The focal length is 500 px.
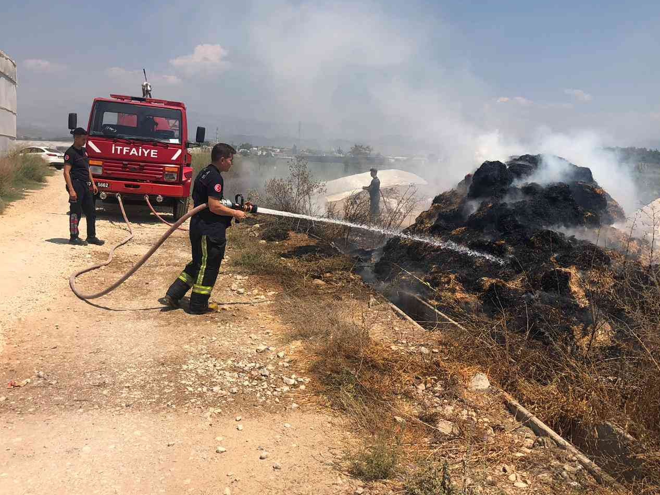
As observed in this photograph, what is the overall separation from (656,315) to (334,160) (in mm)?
29121

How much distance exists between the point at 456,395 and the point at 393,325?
1.50 metres

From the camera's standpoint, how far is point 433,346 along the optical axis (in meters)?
4.91

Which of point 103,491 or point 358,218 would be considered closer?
point 103,491

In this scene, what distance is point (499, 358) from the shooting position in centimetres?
440

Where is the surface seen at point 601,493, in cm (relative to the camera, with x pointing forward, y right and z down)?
(294, 154, 139)

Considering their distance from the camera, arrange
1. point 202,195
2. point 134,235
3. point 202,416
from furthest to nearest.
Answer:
point 134,235 → point 202,195 → point 202,416

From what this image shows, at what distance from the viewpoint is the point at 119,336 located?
456cm

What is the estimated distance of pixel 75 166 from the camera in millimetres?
7546

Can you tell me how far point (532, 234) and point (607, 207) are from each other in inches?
138

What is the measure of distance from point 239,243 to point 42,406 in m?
6.07

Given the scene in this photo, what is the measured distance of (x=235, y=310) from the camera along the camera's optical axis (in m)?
5.67

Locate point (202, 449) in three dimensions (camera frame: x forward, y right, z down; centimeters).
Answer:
(304, -77, 121)

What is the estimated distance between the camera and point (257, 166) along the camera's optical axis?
73.2ft

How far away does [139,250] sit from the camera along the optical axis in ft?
26.4

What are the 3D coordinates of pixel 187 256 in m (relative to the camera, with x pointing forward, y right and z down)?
(8.16, -2.33, 0.14)

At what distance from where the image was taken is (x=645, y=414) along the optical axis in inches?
129

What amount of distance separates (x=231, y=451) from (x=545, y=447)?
2.02 m

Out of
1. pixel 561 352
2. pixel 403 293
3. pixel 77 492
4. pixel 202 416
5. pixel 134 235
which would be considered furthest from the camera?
pixel 134 235

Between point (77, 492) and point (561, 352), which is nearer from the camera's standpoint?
point (77, 492)

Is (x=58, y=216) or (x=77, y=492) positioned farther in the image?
(x=58, y=216)

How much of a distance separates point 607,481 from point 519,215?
5.12 meters

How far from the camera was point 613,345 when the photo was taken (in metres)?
4.72
